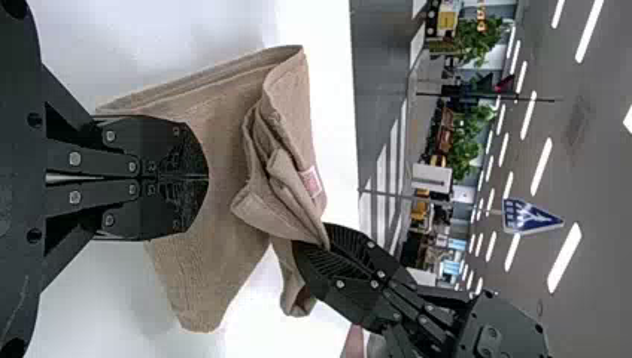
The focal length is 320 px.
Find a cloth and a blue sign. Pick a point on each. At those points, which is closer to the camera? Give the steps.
Cloth: at (240, 102), depth: about 22.4 cm
Blue sign: at (528, 220), depth: about 296.8 cm
Comparison: 22.4 < 296.8
Closer: cloth
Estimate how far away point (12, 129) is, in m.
0.092
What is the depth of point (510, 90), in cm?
627.2
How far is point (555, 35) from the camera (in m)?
6.735
